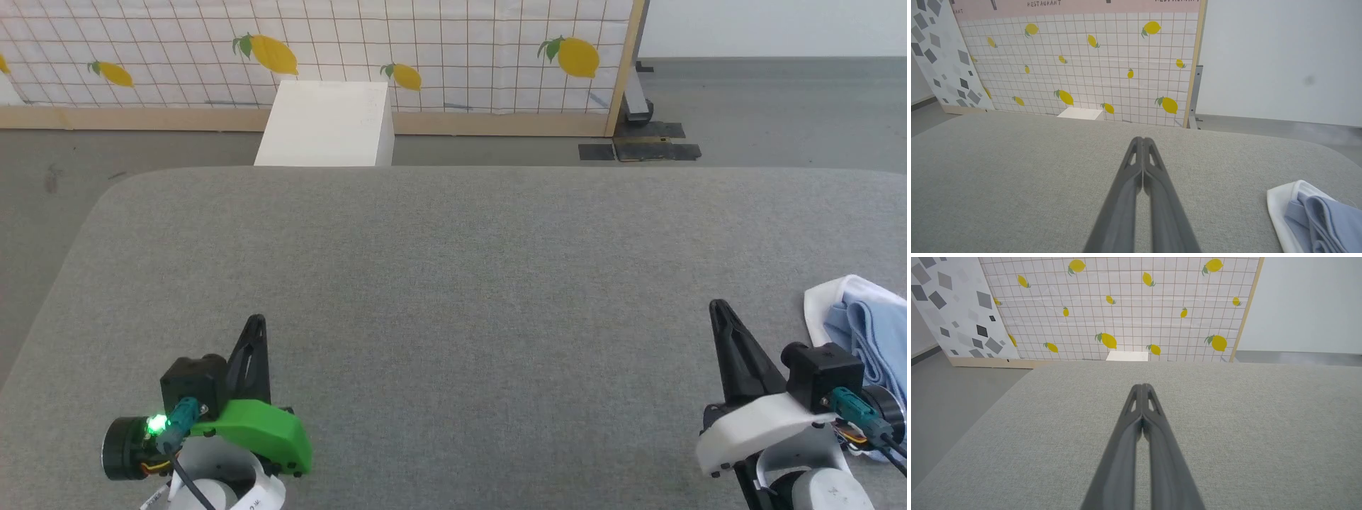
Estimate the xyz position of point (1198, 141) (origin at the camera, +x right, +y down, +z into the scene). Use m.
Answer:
(0.136, 0.034, 0.392)

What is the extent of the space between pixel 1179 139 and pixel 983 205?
1.188ft

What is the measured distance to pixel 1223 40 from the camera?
899mm

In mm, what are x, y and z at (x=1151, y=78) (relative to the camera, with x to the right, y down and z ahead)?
(80, -238, 886)

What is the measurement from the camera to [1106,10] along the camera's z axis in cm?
77.2

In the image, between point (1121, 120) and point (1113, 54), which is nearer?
point (1113, 54)

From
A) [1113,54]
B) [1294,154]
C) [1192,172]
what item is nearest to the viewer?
[1192,172]

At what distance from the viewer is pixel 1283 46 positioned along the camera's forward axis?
0.86 metres

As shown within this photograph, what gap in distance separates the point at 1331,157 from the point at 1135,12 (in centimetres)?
79.3

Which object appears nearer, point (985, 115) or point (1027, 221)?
point (1027, 221)

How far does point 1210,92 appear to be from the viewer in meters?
1.05

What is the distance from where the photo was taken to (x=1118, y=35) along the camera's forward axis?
2.677 feet

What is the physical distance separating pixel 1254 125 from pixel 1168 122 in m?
0.57

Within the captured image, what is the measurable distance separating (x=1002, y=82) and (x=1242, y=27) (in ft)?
4.53

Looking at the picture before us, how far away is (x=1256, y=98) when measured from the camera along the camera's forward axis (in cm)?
101.4

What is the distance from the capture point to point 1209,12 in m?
0.85

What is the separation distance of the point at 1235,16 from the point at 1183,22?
1.000ft

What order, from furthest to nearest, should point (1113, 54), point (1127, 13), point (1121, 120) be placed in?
1. point (1121, 120)
2. point (1113, 54)
3. point (1127, 13)

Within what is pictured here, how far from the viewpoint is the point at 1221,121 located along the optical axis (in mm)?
1127

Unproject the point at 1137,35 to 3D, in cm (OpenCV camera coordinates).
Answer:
(0.7, -41.2, 79.8)

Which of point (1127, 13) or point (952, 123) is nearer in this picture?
point (952, 123)

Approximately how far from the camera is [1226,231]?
218mm

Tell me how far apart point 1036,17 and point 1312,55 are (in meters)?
1.36
